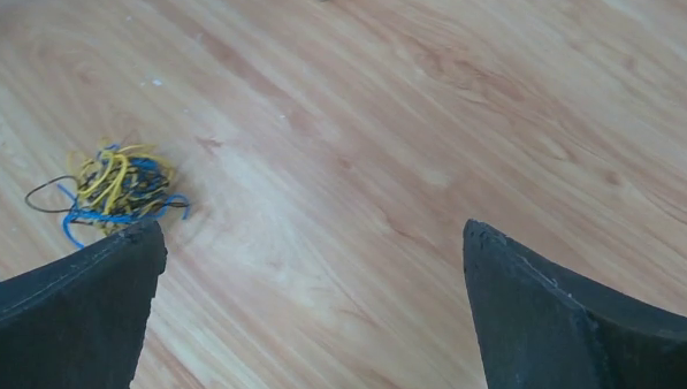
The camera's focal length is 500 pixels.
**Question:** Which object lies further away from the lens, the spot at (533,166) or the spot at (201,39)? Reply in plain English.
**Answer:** Of the spot at (533,166) and the spot at (201,39), the more remote from the camera is the spot at (201,39).

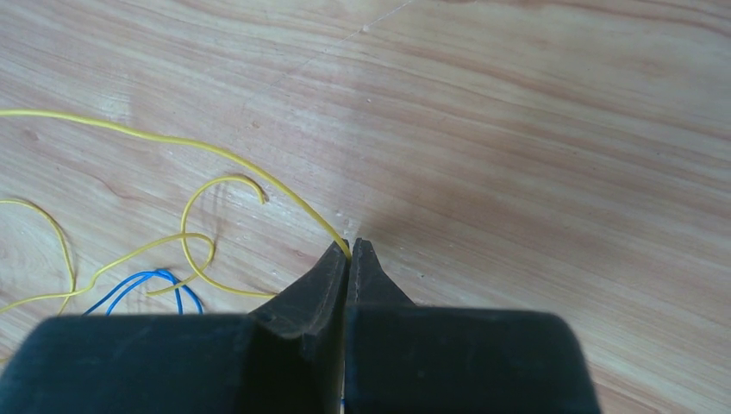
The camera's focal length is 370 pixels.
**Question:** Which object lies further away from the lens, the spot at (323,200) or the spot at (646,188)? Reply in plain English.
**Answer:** Of the spot at (323,200) and the spot at (646,188), the more remote from the camera is the spot at (323,200).

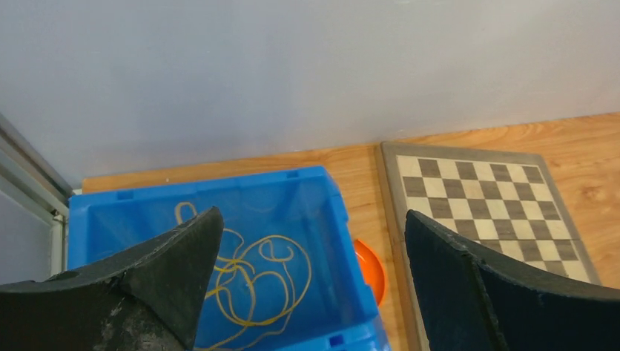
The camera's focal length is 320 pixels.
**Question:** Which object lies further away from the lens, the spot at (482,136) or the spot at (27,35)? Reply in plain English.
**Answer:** Of the spot at (482,136) and the spot at (27,35), the more remote from the camera is the spot at (482,136).

